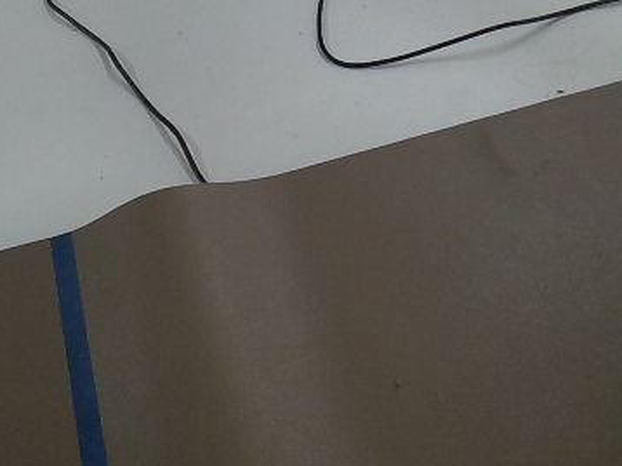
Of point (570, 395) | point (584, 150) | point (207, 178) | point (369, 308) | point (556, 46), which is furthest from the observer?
point (556, 46)

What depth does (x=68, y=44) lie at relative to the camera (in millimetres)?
593

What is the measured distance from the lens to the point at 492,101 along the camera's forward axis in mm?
534

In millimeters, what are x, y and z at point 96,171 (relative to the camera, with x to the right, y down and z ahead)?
(-139, -40, 519)

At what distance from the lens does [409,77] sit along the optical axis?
0.55m

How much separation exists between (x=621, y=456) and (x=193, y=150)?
1.081 feet

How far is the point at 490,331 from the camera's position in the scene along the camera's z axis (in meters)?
0.32

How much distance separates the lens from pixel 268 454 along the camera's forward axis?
0.973 ft

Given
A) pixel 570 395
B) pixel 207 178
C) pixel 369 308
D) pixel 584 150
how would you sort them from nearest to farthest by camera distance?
pixel 570 395 → pixel 369 308 → pixel 584 150 → pixel 207 178

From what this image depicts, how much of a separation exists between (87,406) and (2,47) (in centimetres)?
37.6

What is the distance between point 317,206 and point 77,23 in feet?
1.10

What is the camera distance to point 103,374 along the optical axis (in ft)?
1.05

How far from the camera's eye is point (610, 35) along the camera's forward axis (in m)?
0.56

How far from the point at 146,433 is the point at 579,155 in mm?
223

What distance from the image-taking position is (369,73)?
1.823 feet

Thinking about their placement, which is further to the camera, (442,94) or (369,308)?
(442,94)

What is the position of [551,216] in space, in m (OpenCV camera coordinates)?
(0.102, -0.007, 0.351)

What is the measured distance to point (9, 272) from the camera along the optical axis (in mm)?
352

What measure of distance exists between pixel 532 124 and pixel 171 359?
0.645 ft

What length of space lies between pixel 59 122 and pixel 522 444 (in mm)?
385

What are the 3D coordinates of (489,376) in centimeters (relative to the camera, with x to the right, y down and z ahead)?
(6.8, 5.5, 31.1)

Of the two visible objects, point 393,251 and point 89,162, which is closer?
point 393,251
